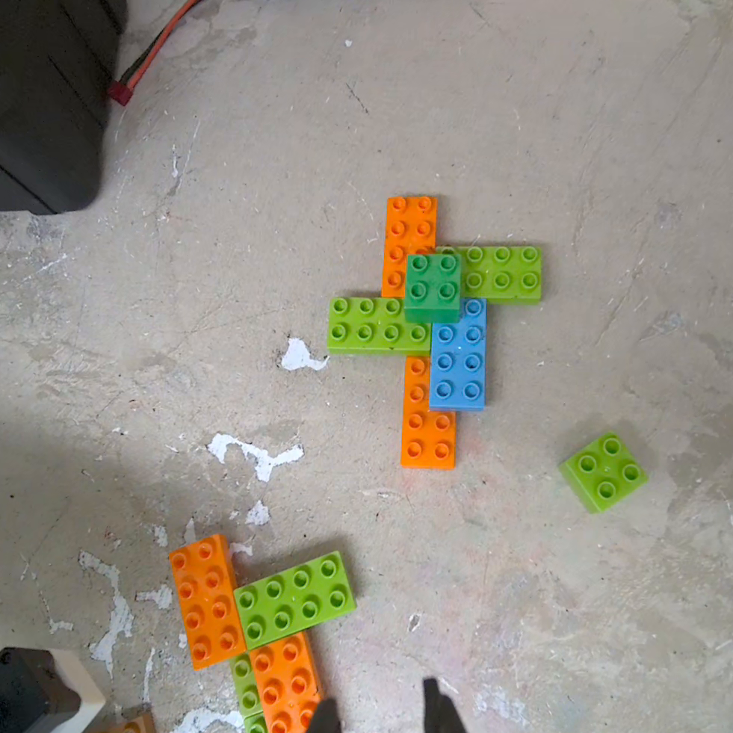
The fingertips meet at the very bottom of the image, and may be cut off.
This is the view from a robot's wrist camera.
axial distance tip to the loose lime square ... 0.178 m
